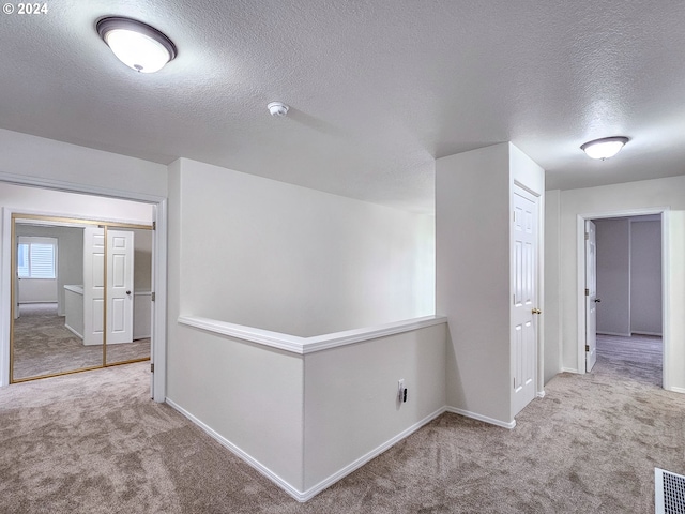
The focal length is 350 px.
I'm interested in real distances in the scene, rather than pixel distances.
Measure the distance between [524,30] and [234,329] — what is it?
7.58 ft

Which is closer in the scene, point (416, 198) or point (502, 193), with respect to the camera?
point (502, 193)

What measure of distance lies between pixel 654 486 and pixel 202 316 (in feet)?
11.3

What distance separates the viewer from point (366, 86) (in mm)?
1970

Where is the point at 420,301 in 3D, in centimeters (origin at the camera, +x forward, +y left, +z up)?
(653, -145, -83)

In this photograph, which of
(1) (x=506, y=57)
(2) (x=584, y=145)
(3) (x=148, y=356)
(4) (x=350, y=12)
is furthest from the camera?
(3) (x=148, y=356)

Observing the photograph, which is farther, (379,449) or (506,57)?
(379,449)

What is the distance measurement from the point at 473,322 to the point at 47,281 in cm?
1142

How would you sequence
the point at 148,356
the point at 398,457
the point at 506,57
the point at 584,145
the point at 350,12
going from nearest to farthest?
the point at 350,12, the point at 506,57, the point at 398,457, the point at 584,145, the point at 148,356

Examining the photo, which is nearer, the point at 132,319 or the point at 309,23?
the point at 309,23

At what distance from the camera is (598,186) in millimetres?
4234

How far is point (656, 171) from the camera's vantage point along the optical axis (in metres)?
3.61

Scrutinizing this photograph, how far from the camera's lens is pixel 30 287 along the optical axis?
9.43 meters

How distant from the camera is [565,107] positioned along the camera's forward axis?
2203 mm

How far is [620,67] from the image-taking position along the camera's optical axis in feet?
5.74

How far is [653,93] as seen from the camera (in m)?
2.00

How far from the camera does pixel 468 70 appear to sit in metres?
1.79

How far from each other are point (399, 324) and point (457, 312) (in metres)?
0.74

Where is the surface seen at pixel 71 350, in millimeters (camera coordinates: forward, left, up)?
(5090, 3957, -1366)

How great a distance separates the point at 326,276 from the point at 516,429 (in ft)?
8.91

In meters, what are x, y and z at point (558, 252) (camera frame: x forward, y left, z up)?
(4.44, -2.74, 0.06)

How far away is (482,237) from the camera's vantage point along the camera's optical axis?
294 cm

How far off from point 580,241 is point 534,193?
1.58 metres
